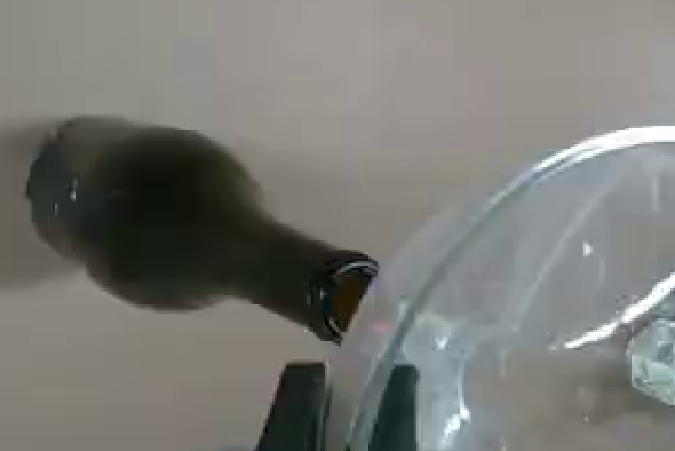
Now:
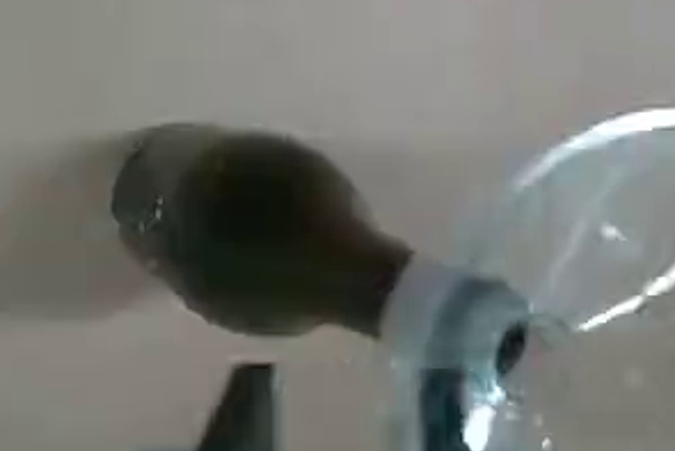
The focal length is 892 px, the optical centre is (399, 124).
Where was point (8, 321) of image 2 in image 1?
out of view
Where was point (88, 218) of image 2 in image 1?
[4, 200]
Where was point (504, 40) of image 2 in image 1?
[404, 60]
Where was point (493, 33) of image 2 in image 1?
[394, 53]
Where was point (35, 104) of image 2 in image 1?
out of view
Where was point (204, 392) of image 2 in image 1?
[104, 369]
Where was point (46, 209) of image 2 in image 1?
out of view
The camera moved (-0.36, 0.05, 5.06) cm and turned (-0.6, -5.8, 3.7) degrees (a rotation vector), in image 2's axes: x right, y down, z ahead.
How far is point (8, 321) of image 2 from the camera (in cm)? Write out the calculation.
In image 1: out of view, so can't triangulate
Depth by eye ≈ 44.4 cm
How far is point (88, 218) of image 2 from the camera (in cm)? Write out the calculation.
In image 1: (4, 200)
Lens distortion: small
With the camera's turn undone = (4, 200) rotated by (0.6, 5.8, -3.7) degrees = (113, 209)
Shift in x = 113 - 88 = 25 px
Pixels from centre = 113 - 399 = -286 px
Depth = (focal length · move right - pixels from centre · move ahead) / shift = (892 · (-0.36) - (-286) · 5.06) / 25 = (-321.12 - (-1447.16)) / 25 = 1126.04 / 25 = 45.0 cm
